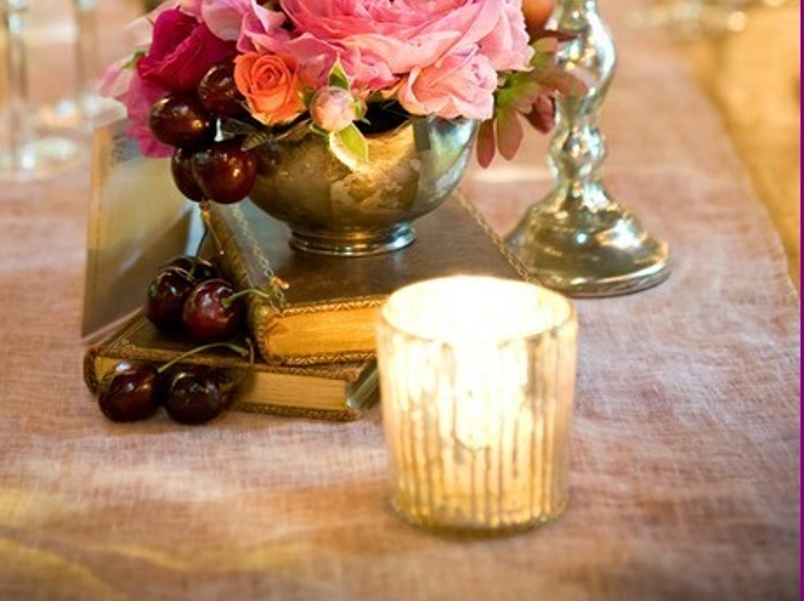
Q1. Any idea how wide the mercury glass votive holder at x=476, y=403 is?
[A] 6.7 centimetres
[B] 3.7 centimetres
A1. [A]

